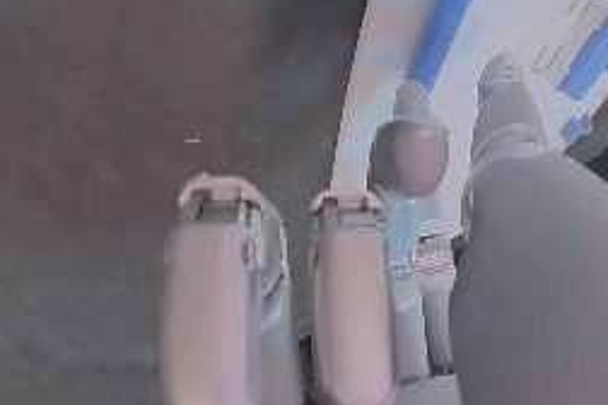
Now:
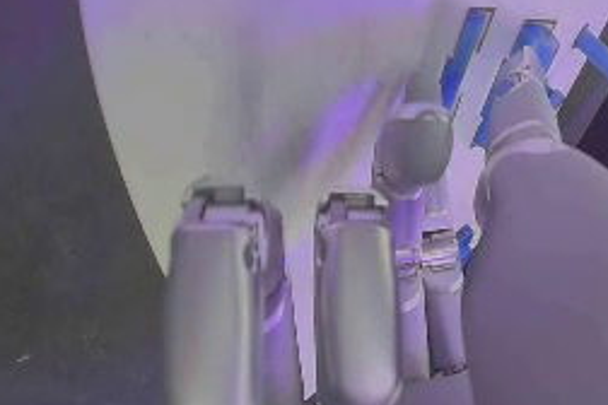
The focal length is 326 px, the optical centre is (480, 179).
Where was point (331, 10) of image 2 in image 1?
out of view
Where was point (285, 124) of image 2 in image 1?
[469, 21]
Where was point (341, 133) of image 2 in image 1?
[490, 43]
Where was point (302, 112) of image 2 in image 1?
[480, 17]
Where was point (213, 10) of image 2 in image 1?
out of view
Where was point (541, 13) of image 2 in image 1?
out of view
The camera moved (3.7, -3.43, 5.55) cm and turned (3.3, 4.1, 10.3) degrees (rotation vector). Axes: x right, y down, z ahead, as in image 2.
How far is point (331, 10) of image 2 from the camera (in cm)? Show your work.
In image 1: out of view, so can't triangulate
Depth by eye ≈ 8.4 cm
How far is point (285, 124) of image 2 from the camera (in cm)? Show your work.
In image 1: (469, 21)
Lens distortion: too large to triangulate
Depth by eye ≈ 9.3 cm
